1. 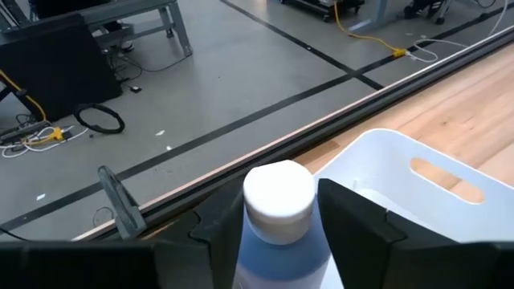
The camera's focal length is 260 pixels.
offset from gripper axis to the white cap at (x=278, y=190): 0.3 centimetres to the left / 1.0 centimetres up.
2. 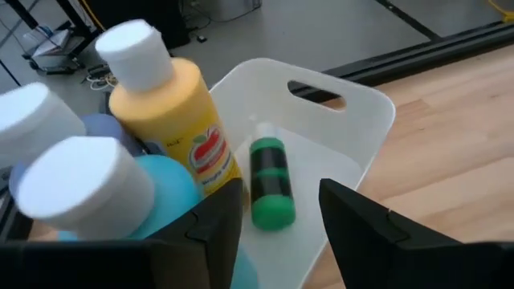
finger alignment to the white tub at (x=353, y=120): 7.0 centimetres to the right / 0.0 centimetres up.
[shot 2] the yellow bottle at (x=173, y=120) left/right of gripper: Left.
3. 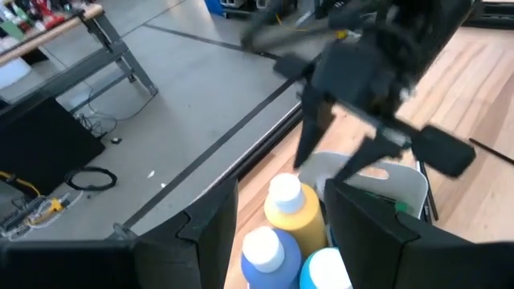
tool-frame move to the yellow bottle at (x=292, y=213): 1.8 centimetres to the right / 7.2 centimetres down / 9.1 centimetres forward.
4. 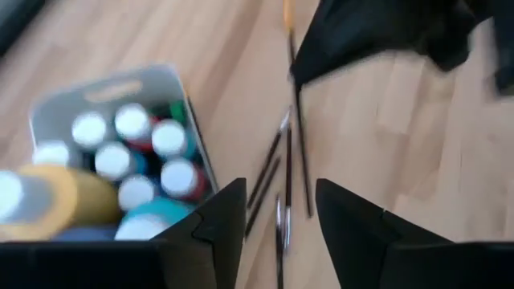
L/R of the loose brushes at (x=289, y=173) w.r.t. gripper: Right.
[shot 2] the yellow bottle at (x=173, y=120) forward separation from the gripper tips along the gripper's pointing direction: 2.6 centimetres.
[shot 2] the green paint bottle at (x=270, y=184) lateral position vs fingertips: 0.1 centimetres to the left.
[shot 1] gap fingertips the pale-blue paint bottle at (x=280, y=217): 2.5 centimetres.
